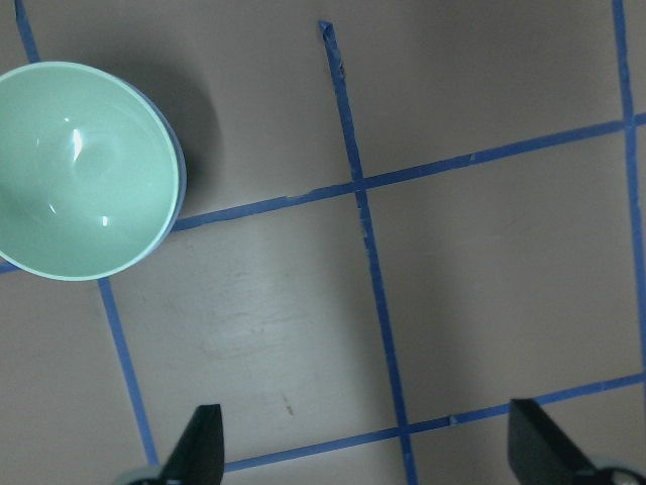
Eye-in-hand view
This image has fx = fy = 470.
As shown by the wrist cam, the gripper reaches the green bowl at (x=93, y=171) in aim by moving up.
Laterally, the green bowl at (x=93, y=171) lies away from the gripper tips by 20.7 cm to the left.
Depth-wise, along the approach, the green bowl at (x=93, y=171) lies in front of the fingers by 23.8 cm.
